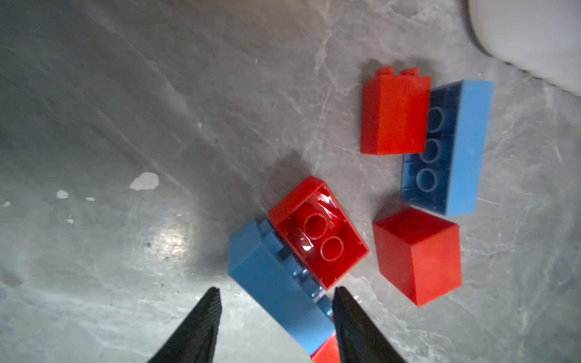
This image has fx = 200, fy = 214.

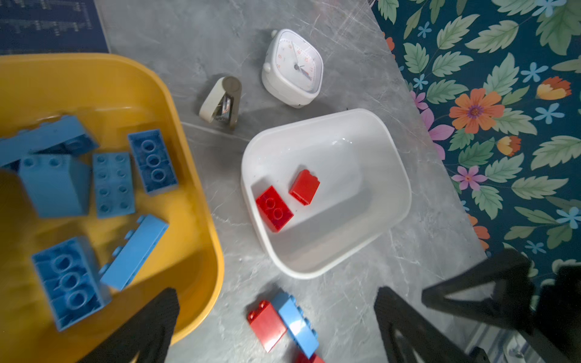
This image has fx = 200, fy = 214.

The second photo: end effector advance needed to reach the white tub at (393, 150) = 0.237 m.
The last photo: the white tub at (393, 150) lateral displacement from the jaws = Right by 0.170 m.
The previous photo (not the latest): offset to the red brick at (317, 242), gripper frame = Right by 0.018 m; up by 0.013 m; forward by 0.019 m.
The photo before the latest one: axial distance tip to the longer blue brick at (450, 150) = 0.039 m.
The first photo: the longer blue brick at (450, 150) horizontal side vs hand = Right.
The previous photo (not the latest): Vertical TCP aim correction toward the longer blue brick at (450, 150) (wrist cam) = Up.
